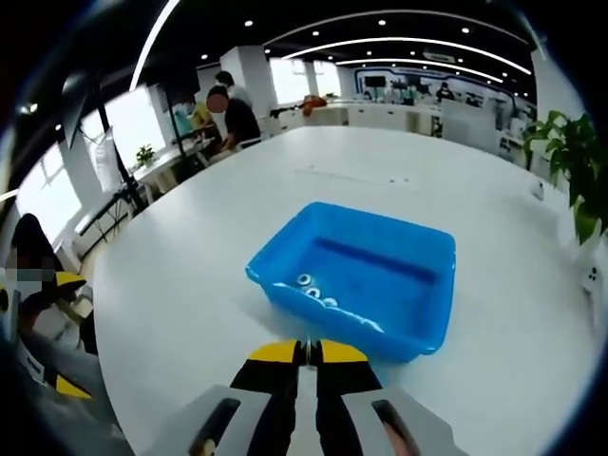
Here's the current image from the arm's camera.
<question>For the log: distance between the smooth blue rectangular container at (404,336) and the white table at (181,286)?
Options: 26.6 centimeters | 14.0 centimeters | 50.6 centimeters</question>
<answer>26.6 centimeters</answer>
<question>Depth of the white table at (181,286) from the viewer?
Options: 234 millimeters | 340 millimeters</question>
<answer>234 millimeters</answer>
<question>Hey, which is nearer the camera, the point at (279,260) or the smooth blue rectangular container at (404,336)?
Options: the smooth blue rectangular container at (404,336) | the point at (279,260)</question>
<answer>the smooth blue rectangular container at (404,336)</answer>
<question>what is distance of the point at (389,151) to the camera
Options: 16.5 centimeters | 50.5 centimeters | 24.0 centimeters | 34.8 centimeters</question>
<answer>50.5 centimeters</answer>
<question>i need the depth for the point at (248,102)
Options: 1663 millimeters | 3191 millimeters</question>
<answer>1663 millimeters</answer>
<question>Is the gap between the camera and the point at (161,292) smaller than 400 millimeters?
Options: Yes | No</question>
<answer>Yes</answer>
